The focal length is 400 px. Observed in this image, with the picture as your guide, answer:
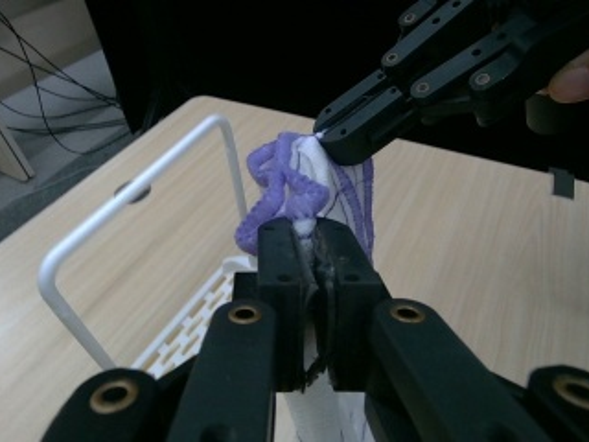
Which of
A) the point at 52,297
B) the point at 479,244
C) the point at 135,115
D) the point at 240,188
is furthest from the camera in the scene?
the point at 135,115

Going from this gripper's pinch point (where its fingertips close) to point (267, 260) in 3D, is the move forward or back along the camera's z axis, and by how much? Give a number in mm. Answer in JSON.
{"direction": "back", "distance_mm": 27}

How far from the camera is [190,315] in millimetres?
363

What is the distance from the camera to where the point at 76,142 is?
1770 mm

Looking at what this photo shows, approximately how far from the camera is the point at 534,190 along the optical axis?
48.4cm

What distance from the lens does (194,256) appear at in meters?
0.429

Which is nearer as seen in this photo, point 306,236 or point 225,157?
point 306,236

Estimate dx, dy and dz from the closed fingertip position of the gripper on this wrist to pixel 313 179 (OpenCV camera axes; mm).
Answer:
(5, -24, 47)

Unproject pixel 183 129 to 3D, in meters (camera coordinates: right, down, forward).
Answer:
(-0.175, -0.143, 0.615)

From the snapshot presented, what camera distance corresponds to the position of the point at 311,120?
2.005 feet

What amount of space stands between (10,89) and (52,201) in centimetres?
43.8

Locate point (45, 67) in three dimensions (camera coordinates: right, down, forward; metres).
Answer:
(-0.970, -0.598, 1.483)

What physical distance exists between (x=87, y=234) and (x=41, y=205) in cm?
155.6

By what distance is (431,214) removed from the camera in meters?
0.461

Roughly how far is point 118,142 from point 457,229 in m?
1.667

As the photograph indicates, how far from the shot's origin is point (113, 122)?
1.874m

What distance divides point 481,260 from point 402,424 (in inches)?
15.23

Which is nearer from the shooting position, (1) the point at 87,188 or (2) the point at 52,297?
(2) the point at 52,297

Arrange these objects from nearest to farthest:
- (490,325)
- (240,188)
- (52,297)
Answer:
(52,297), (240,188), (490,325)

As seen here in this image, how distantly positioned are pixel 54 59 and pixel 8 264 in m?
1.417

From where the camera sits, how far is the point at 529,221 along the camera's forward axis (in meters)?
0.449

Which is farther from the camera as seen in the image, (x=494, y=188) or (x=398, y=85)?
(x=494, y=188)

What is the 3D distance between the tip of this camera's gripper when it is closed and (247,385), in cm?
6.2

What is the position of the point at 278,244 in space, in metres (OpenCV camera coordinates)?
(-0.004, 0.005, 0.093)

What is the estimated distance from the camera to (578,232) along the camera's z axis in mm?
435

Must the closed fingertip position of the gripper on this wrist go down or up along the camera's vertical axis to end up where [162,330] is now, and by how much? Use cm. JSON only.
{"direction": "down", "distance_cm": 9.0}
